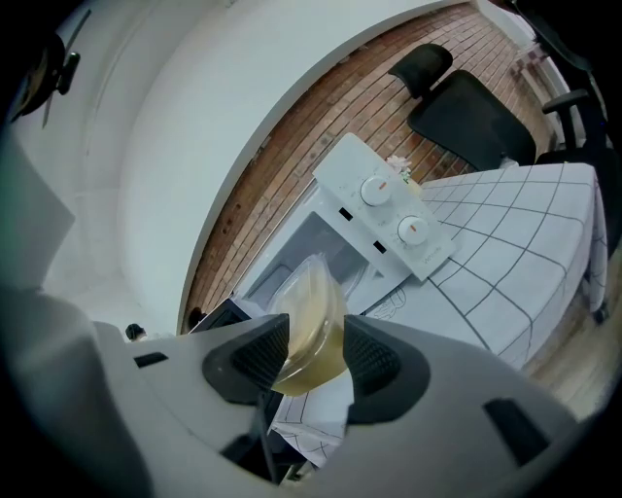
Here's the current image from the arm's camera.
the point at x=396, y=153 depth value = 54cm
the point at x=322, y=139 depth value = 59cm
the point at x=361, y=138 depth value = 56cm
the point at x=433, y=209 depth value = 34cm
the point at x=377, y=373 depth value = 6cm
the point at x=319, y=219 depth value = 27cm
